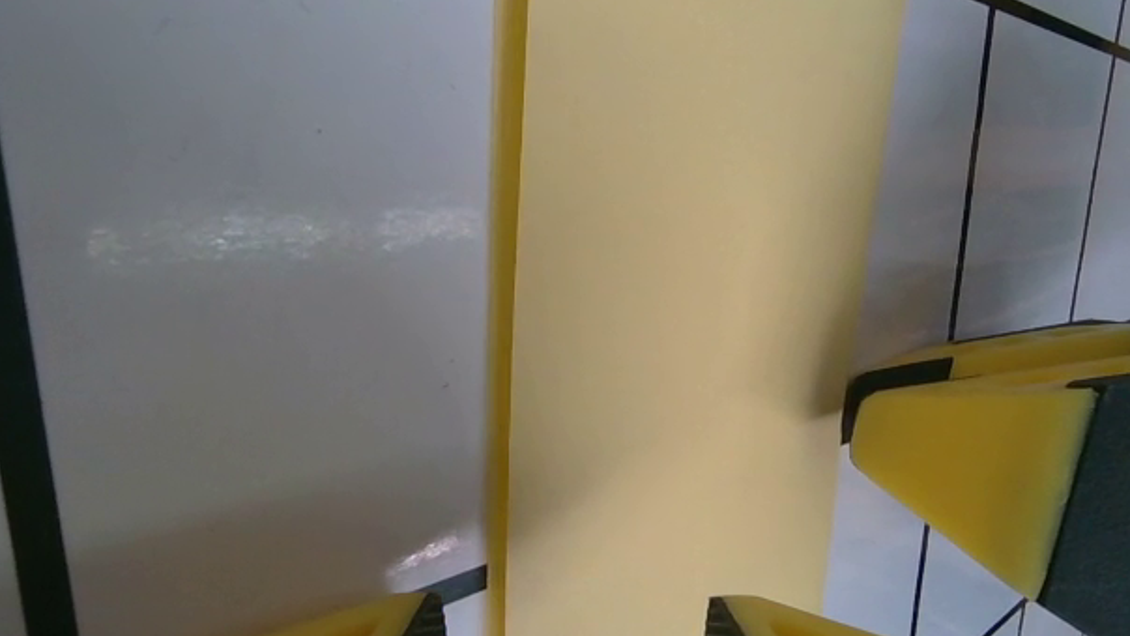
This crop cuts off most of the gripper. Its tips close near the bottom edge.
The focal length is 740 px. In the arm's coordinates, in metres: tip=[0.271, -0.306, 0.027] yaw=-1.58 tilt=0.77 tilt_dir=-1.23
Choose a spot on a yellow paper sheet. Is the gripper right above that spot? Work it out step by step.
Yellow paper sheet: pixel (711, 45)
Spot straight below the gripper: (491, 574)
Error right in the picture: about 0.043 m
Error up in the picture: about 0.076 m
Picture right, in the arm's axes = (cos(yaw), sin(yaw)) = (cos(-1.58), sin(-1.58)) = (-0.009, -1.000)
Picture up, in the arm's axes = (-sin(yaw), cos(yaw)) = (1.000, -0.009)
Move = error right * picture right + error up * picture up = 0.043 * (-0.009, -1.000) + 0.076 * (1.000, -0.009) = (0.076, -0.044) m
Goal = tip + move = (0.271, -0.306) + (0.076, -0.044) = (0.347, -0.350) m
Distance to move = sqrt(0.076^2 + (-0.044)^2) = 0.088 m
Lined up (within 0.02 m)? 0.088 >= 0.02, so no
